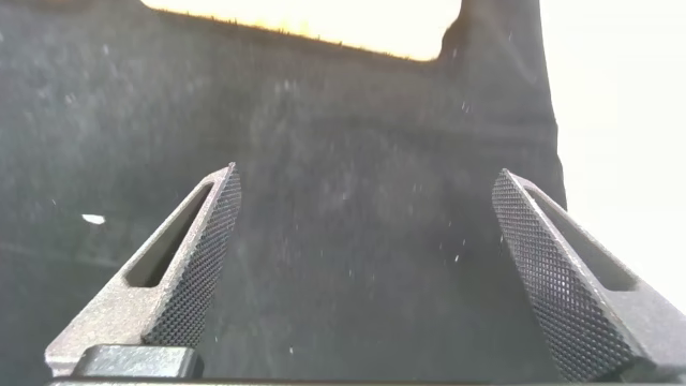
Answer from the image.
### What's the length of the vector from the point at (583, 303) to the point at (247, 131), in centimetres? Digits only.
35.9

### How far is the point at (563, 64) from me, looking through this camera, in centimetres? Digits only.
46.7

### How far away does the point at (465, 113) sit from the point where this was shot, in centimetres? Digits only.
42.3

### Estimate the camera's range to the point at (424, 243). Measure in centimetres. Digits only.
35.6

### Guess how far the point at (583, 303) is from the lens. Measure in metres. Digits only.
0.083

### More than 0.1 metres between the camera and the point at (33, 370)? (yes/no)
Yes.

